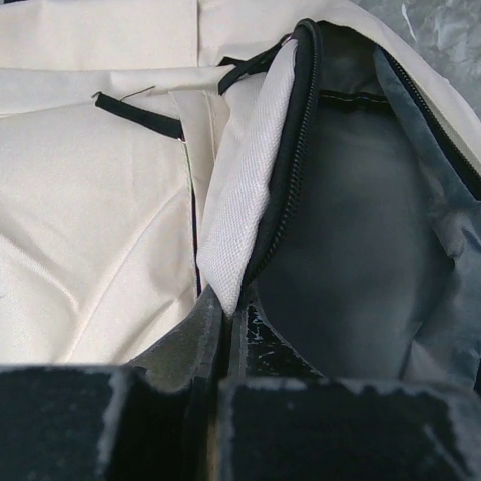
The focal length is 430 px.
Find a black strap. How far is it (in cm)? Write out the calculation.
Position in the image: (161, 124)
Opposite edges: (96, 101), (182, 131)
Apparent size = sqrt((182 - 96)^2 + (131 - 101)^2) = 91 px
Real size: about 6.0 cm
Depth = focal length * real size / apparent size = 430 * 6.0 / 91 = 28.4 cm
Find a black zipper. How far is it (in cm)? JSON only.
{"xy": [471, 177], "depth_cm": 22.5}
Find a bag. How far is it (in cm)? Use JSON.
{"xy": [111, 155], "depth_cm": 27.3}
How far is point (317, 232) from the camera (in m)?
0.284
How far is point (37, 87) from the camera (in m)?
0.283
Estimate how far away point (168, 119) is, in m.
0.272
